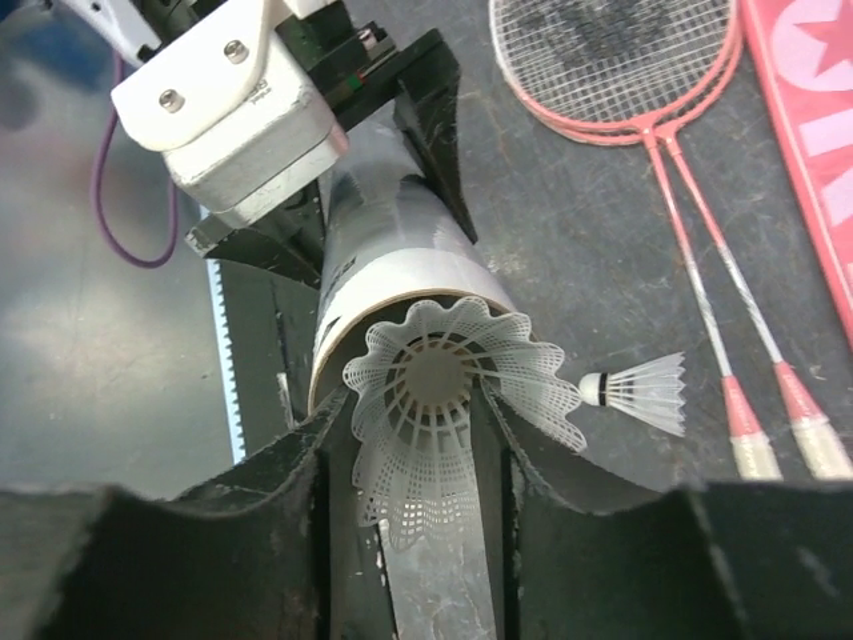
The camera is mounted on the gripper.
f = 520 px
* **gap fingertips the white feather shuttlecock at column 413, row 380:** 4 millimetres
